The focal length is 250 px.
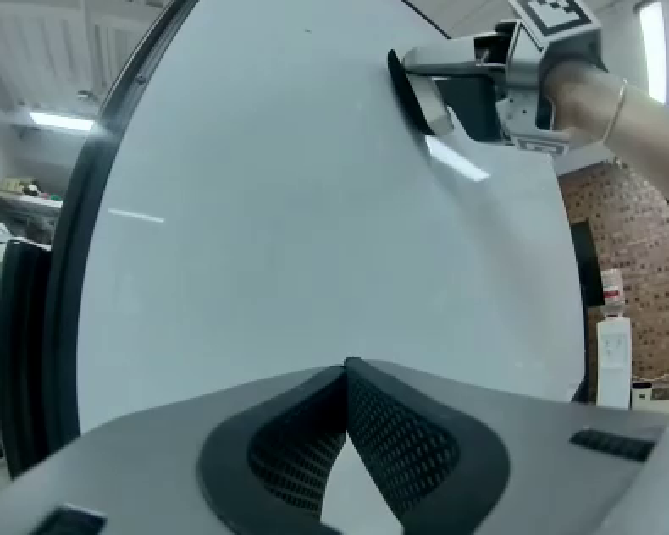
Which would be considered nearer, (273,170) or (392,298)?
(273,170)

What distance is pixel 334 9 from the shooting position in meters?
0.21

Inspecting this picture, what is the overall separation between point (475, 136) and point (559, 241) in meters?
0.57

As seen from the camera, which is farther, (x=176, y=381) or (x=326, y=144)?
(x=326, y=144)

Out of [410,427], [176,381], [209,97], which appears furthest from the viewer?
[209,97]

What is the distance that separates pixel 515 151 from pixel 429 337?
1.719ft

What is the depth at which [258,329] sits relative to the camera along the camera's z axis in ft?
0.43

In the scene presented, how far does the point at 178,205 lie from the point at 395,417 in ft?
0.43

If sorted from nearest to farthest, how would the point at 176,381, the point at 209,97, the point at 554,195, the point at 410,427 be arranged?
the point at 410,427
the point at 176,381
the point at 209,97
the point at 554,195

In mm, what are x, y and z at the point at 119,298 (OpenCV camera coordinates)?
(-98, 16, 97)

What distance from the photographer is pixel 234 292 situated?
0.418ft

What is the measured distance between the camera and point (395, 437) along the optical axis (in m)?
0.07

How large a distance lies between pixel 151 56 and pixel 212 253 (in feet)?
0.44

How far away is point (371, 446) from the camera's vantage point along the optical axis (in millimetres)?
86

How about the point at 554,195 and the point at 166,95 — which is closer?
the point at 166,95

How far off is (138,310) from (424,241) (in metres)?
0.21

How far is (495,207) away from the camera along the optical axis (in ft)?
1.07

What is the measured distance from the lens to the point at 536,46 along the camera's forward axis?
13.0 centimetres

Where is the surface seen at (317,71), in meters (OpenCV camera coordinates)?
(-0.015, -0.167, 0.182)

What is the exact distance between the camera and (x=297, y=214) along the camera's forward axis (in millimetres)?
154

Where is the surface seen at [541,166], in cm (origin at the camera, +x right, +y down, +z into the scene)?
(62.4, -29.3, 60.4)

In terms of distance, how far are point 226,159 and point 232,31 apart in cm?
12.1

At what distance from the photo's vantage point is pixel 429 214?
228mm
